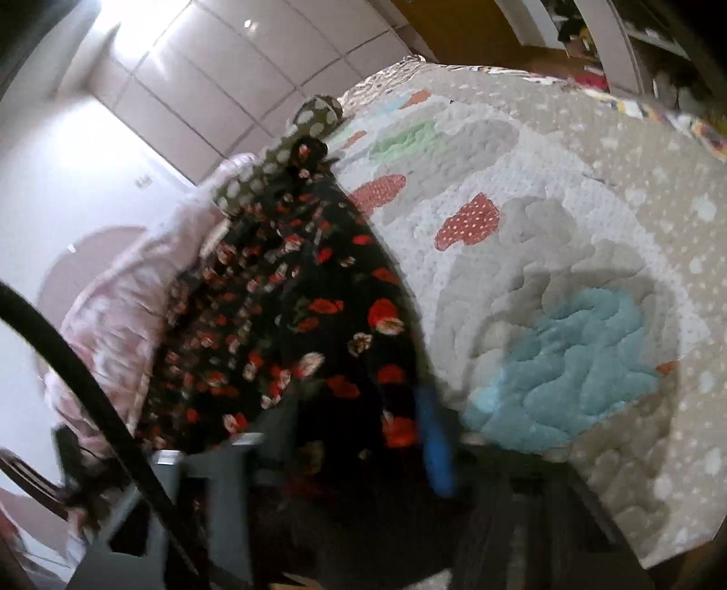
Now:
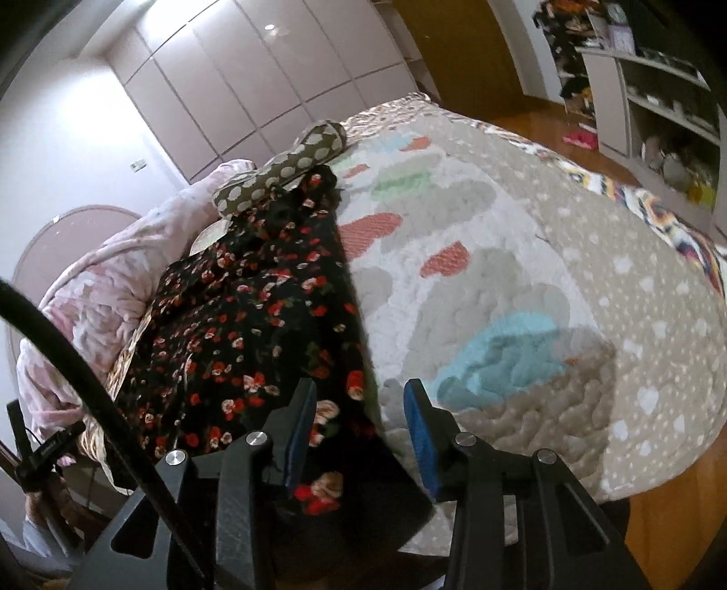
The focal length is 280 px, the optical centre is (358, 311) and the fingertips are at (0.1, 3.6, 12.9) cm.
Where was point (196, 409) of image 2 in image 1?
[197, 425]
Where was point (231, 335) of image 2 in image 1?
[227, 339]
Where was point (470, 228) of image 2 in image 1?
[495, 175]
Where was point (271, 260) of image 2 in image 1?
[275, 235]
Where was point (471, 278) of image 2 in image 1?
[507, 244]
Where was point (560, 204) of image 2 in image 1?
[601, 134]
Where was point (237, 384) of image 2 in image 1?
[234, 395]
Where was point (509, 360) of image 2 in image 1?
[575, 372]
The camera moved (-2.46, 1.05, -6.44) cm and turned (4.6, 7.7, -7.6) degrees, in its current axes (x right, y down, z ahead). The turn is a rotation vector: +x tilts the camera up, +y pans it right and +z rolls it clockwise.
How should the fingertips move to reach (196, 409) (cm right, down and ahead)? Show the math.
Match in image 1: (197, 425)
Lens distortion: too large to triangulate
Depth by eye ~ 22.0 cm
Right of the camera ~ -15.4 cm
Down from the camera ~ 9.3 cm
From the fingertips = (right, down, depth) - fingertips = (-15.4, 9.3, 22.0) - (0.1, 3.6, 12.9) = (-15.5, 5.7, 9.1) cm
If I closed now, would that point be between the fingertips? no
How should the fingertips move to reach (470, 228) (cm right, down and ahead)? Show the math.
Match in image 1: (495, 175)
Lens distortion: too large to triangulate
Depth by eye ~ 24.3 cm
Right of the camera ~ 10.6 cm
Down from the camera ~ -7.9 cm
From the fingertips = (right, down, depth) - fingertips = (10.6, -7.9, 24.3) - (0.1, 3.6, 12.9) = (10.5, -11.5, 11.4) cm
If I closed now, would that point be between the fingertips? no
